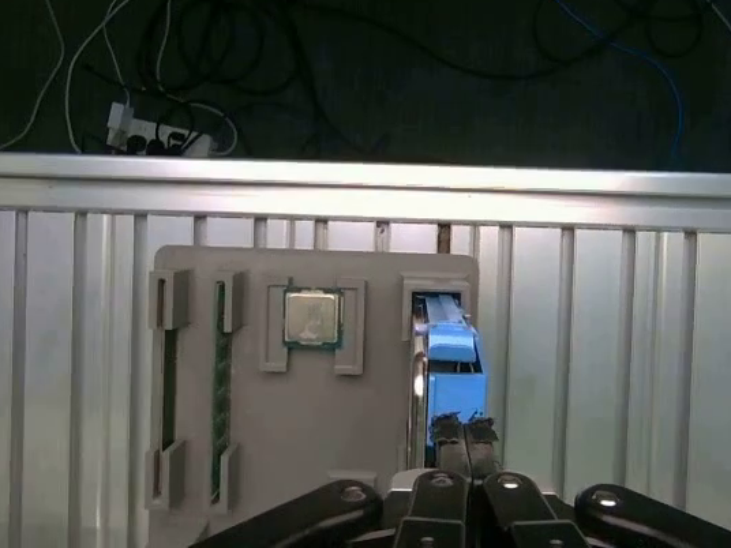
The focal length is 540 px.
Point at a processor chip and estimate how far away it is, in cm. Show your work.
Position in the image: (311, 308)
Opposite edges: (312, 289), (312, 345)
Span in the image = 345 - 289 = 56 px
Physical span ≈ 3.4 cm
Depth = focal length * physical span / span in the image = 540 * 3.4 / 56 = 32.8 cm
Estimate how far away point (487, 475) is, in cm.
12.8
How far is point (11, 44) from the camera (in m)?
1.20
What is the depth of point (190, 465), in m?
0.34
